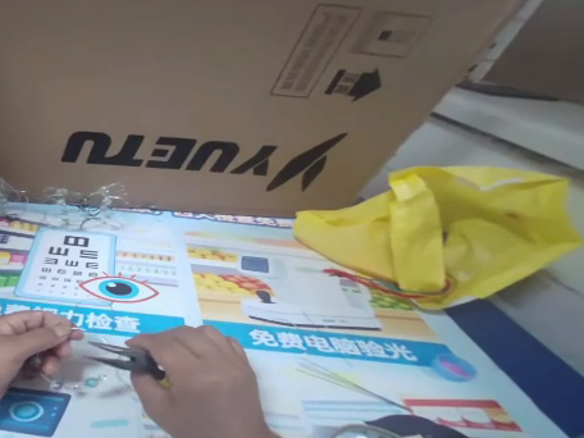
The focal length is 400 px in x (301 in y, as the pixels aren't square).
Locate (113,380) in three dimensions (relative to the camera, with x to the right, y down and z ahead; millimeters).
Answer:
(-130, 177, 299)

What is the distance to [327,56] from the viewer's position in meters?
0.532

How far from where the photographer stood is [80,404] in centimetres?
26.3

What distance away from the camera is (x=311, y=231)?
62.6 cm

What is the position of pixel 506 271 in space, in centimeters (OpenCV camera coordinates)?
(20.2, 7.9, 57.4)

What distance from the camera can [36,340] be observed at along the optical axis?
0.231m

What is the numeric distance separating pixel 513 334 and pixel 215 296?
0.353 metres

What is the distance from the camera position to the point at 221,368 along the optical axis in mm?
257

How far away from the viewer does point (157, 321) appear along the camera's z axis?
38.2 centimetres

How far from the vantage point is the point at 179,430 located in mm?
234

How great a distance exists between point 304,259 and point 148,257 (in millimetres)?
210

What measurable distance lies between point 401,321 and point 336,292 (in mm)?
71

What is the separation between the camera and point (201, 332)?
0.290m

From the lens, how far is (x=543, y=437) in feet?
1.454

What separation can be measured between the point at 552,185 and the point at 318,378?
0.376 metres

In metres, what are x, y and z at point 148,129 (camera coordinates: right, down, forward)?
(-0.163, -0.152, 0.504)
